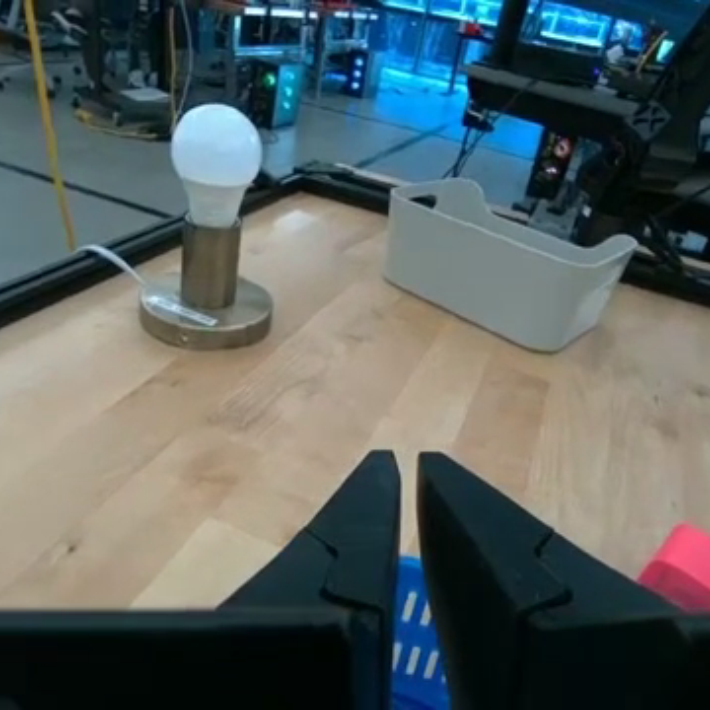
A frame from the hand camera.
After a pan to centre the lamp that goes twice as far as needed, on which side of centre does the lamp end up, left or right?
Right.
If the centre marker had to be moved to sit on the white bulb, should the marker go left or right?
Left.
